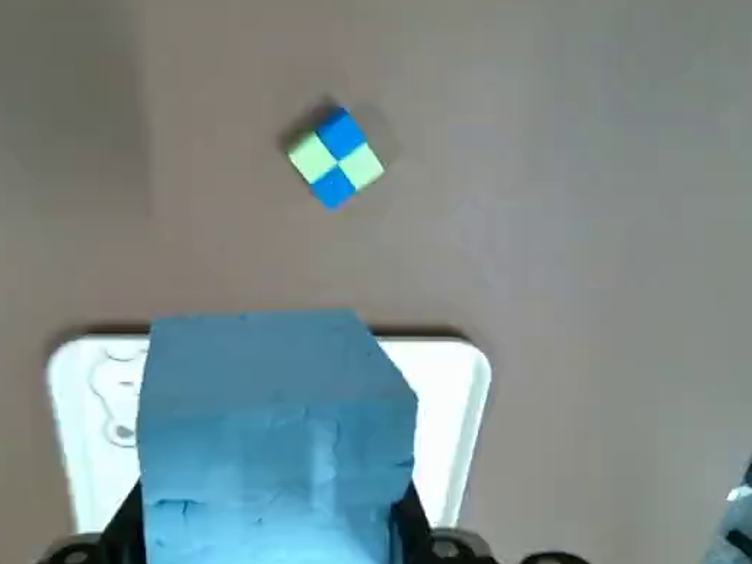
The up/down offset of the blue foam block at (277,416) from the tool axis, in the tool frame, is 3.3 cm up.
